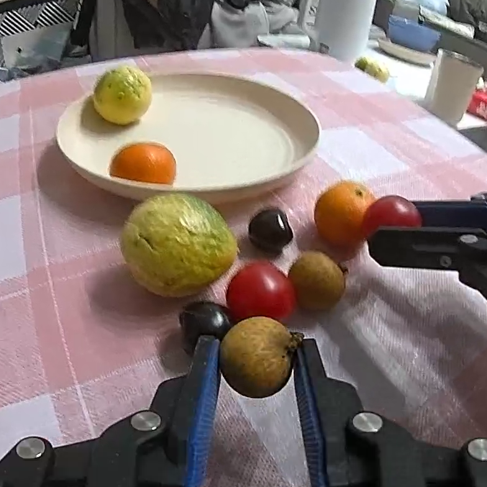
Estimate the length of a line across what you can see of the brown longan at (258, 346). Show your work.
Actual span ≈ 2.7 cm
Edge pixels: (246, 397), (266, 317)
Apparent span = √((266 - 246)² + (397 - 317)²) = 82 px
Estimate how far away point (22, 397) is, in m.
0.13
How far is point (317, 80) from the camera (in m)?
0.44
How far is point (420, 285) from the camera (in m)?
0.21
